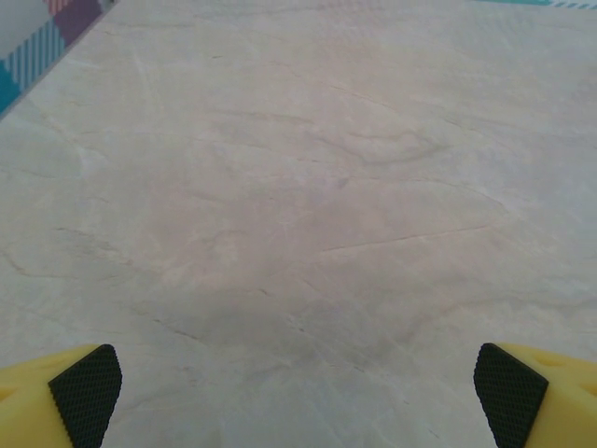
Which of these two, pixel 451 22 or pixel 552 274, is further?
pixel 451 22

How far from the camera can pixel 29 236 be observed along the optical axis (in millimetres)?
211

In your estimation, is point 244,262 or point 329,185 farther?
point 329,185

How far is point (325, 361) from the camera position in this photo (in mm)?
171

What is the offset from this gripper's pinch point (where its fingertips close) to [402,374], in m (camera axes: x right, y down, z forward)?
(0.049, 0.033, 0.075)

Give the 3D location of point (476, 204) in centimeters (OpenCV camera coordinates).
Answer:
(11.3, -1.3, 22.5)

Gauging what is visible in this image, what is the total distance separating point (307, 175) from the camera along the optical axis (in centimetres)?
23.8

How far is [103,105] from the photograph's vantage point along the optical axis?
0.281 metres

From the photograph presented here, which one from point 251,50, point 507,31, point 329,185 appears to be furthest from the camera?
point 507,31

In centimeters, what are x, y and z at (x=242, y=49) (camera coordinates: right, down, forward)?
(-4.5, -15.8, 32.8)

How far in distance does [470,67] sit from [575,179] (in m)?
0.133

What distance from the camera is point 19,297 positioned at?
0.189 m

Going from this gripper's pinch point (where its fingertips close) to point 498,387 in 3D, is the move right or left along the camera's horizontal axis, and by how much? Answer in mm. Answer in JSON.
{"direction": "right", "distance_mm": 47}

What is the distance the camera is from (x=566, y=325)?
18.1 centimetres

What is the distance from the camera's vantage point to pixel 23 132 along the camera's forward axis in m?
0.262

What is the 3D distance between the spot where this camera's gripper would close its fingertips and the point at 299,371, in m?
0.082

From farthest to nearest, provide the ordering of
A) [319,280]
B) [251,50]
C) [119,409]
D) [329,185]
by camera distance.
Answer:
[251,50], [329,185], [319,280], [119,409]

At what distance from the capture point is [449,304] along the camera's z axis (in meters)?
0.187

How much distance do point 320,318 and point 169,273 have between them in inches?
3.33

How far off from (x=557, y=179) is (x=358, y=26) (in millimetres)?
227

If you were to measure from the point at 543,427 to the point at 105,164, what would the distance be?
259 millimetres

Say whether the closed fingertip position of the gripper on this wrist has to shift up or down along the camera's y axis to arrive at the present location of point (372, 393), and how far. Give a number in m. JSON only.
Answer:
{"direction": "down", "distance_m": 0.040}

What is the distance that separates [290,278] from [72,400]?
0.422 ft

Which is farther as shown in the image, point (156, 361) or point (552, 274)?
point (552, 274)

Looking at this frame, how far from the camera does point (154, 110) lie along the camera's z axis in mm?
278

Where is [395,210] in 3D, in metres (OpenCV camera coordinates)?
(0.062, -0.009, 0.222)

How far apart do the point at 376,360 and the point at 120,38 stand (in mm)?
352
